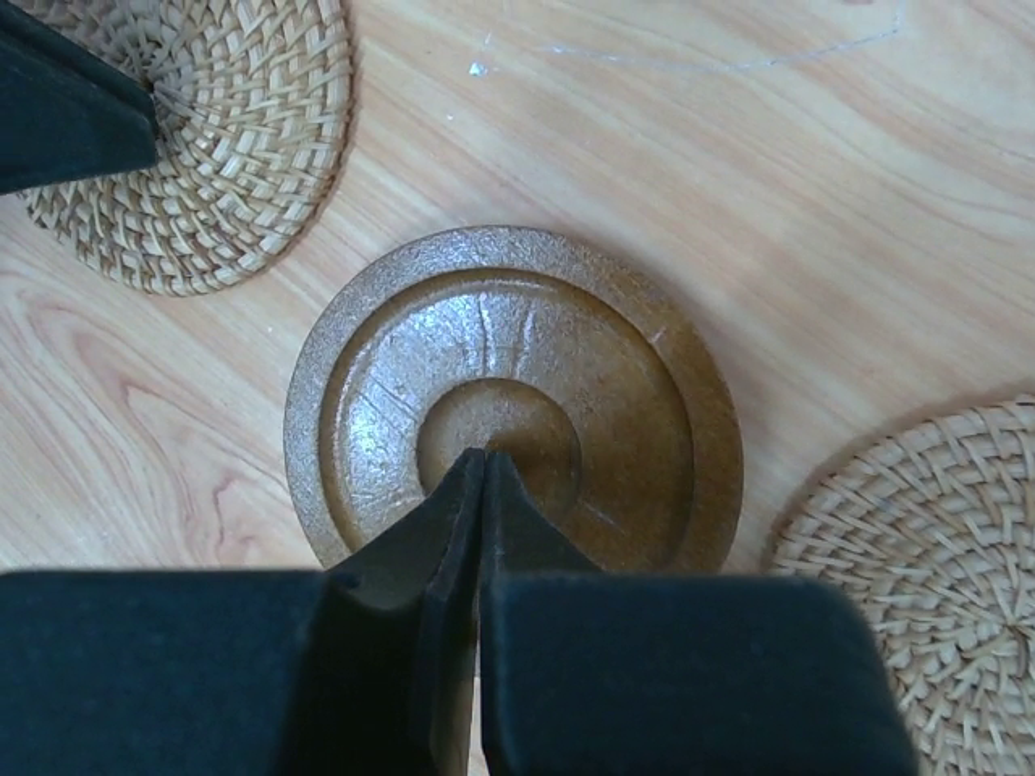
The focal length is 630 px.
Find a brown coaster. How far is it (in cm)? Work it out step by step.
Pixel: (505, 338)
Edges: (290, 394), (730, 401)
Span in the image = √((730 − 290)² + (401 − 394)²) = 440 px
Actual span ≈ 10.4 cm
Depth = focal length × actual span ÷ span in the image = 630 × 10.4 ÷ 440 = 14.9 cm
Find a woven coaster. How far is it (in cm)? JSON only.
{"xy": [246, 76], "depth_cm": 15.0}
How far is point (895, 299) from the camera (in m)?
0.130
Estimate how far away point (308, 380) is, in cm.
15.5
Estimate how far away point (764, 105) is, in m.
0.129
